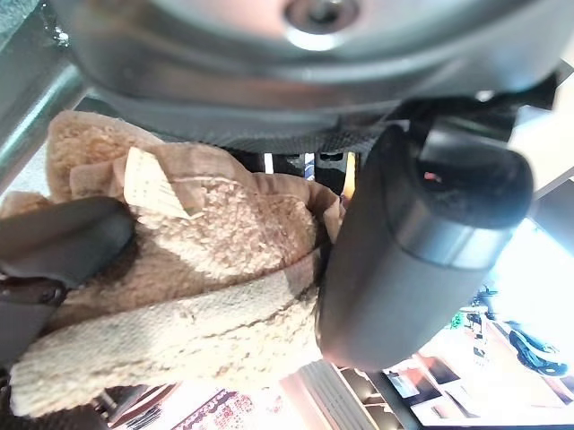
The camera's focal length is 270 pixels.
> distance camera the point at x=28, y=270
Maybe 71 millimeters.
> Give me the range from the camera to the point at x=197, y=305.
88 millimeters.
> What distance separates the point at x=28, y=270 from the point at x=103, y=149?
The distance is about 46 millimeters.
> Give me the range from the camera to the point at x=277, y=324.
About 95 millimeters from the camera.
